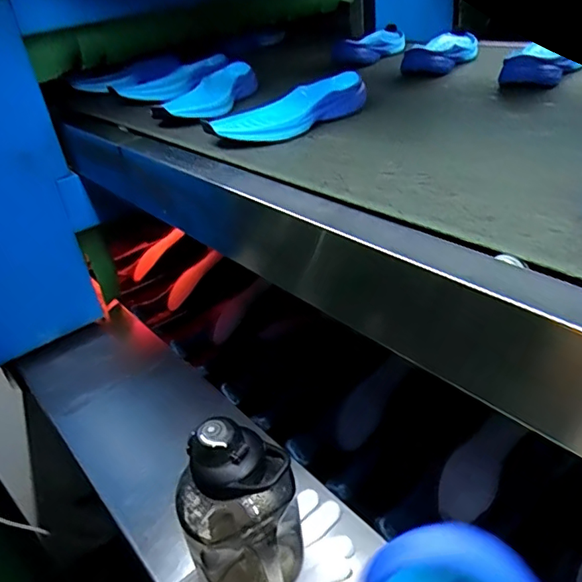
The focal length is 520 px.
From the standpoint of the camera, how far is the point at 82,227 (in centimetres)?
104.5

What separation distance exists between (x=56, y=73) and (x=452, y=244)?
0.85 metres

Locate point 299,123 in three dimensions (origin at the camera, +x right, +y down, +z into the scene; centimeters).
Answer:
(1.2, -22.4, 69.9)

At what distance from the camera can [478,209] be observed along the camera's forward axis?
0.45 meters

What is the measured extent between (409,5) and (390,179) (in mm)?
1170

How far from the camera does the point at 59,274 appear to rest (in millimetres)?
966

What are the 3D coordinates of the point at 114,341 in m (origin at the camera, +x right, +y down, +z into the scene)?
(-0.376, 0.108, 1.111)

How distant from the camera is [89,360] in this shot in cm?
103.6

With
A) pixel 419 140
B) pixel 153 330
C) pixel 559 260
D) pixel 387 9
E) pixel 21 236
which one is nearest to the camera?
pixel 559 260

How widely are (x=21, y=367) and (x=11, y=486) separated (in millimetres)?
297

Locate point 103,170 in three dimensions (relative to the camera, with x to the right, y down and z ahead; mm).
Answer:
(-345, -222, 960)

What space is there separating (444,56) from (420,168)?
48.0cm

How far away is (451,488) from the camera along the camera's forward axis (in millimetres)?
719

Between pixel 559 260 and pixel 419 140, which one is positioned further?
pixel 419 140

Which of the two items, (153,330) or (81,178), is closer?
(81,178)

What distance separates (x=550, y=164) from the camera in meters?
0.52

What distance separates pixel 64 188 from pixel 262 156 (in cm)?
51.9

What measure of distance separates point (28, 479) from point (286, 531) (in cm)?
82.7

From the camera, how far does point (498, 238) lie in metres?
0.40

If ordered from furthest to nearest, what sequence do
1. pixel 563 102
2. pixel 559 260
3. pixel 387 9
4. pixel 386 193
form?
pixel 387 9 > pixel 563 102 > pixel 386 193 > pixel 559 260

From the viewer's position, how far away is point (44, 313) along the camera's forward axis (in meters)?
0.96

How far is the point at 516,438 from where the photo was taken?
72.3 cm

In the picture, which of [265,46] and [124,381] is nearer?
[124,381]
